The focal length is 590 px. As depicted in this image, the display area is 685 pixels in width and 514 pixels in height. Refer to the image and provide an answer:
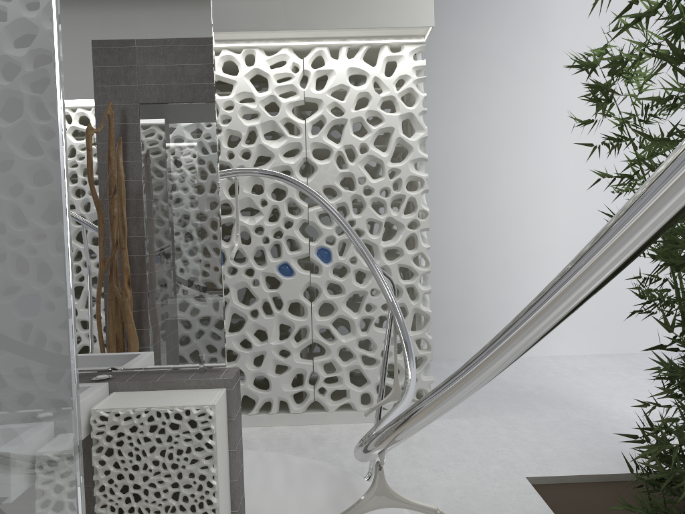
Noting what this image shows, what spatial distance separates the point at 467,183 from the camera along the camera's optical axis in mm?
7155

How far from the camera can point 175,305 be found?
264 cm

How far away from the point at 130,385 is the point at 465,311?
5.28 m

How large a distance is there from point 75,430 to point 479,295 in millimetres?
6575

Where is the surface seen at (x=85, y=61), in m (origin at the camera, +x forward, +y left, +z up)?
(2.58, 1.12, 0.85)

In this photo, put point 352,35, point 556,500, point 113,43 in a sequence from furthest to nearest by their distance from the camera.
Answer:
point 352,35 > point 556,500 > point 113,43

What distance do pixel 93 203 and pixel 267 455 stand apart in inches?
82.7

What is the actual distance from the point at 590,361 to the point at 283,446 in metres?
4.12

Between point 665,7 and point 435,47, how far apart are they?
553cm

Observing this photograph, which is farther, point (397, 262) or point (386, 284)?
point (397, 262)

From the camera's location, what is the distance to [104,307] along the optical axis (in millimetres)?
2633

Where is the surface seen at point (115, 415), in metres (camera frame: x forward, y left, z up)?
(2.29, 0.88, -0.61)

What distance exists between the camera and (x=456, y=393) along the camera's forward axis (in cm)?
126

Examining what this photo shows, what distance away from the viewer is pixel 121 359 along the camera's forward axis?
264 centimetres

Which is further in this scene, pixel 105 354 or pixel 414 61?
pixel 414 61

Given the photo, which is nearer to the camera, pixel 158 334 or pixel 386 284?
pixel 158 334

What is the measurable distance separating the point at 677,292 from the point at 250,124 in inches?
130

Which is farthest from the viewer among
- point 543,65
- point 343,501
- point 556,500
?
point 543,65

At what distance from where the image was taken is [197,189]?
8.59ft

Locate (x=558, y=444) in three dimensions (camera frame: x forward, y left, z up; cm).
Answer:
(435, -159, -137)

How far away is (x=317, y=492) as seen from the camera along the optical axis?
131 inches

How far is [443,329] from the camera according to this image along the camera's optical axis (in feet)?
23.7

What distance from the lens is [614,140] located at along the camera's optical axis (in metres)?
3.10
